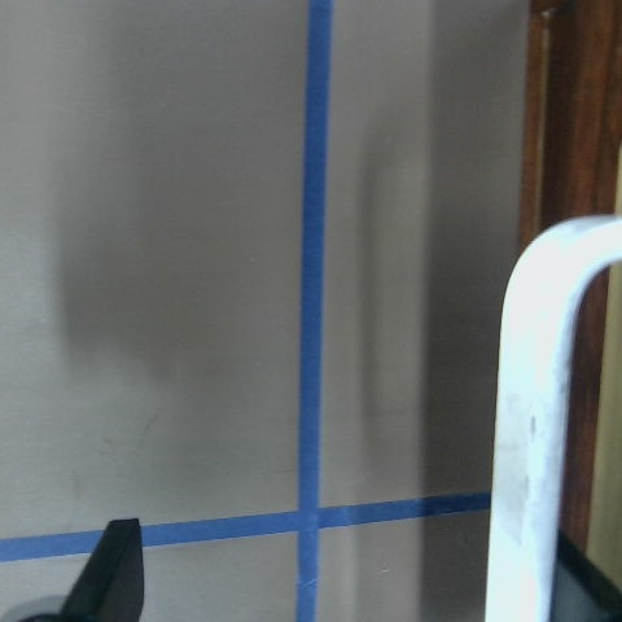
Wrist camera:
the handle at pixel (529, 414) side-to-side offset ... right 2 inches
